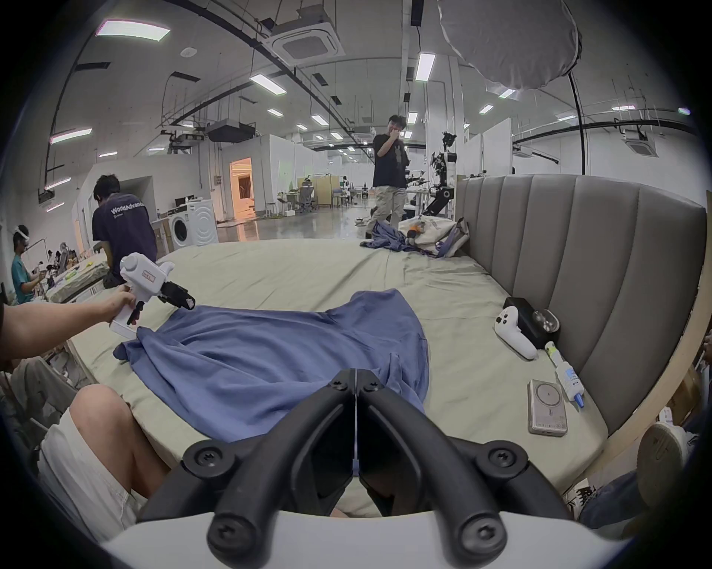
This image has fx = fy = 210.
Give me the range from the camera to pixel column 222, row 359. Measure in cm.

31.7 centimeters.

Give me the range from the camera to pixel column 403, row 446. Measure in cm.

5.5 centimeters.

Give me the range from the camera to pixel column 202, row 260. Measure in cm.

90.6 centimeters.

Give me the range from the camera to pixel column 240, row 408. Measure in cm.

22.9 centimeters.

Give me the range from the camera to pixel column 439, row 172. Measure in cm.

224.1 centimeters.

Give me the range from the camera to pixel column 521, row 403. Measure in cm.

21.7 centimeters.

